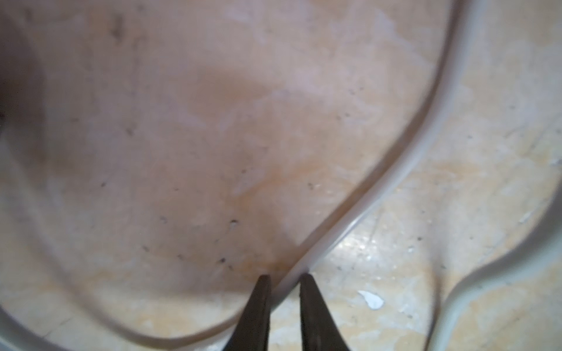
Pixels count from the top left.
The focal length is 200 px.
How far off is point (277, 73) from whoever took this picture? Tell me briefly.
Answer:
Looks like 8.0 cm.
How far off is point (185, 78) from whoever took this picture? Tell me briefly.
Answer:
Looks like 7.8 cm.
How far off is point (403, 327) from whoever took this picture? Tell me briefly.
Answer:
Looks like 11.4 cm.
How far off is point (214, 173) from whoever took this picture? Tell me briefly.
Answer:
Looks like 8.7 cm.
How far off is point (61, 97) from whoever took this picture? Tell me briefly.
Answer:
Looks like 7.7 cm.
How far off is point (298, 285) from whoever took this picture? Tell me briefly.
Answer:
Looks like 10.2 cm.
